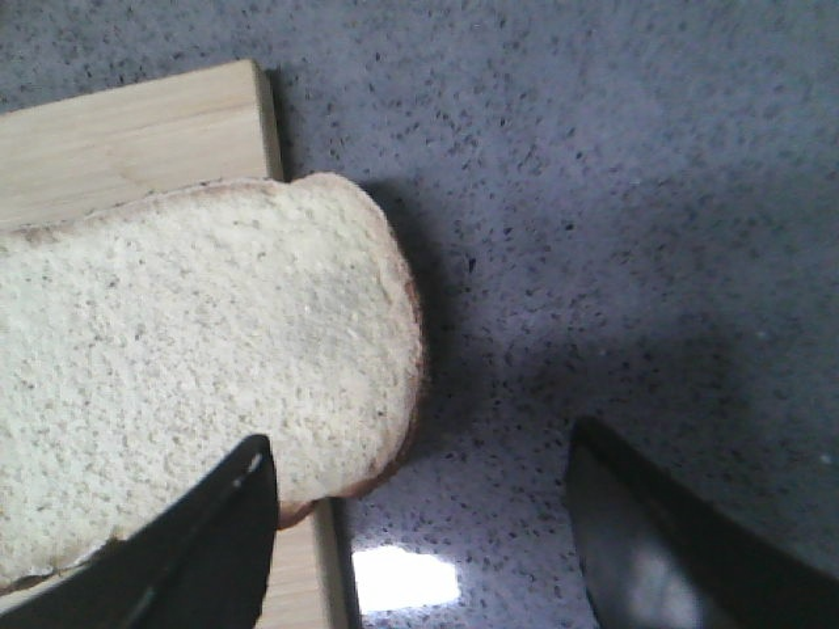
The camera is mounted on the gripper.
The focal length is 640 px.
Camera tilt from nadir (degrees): 14
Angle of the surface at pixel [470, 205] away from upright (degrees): 90
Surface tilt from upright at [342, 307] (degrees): 89
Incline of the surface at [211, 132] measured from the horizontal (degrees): 1
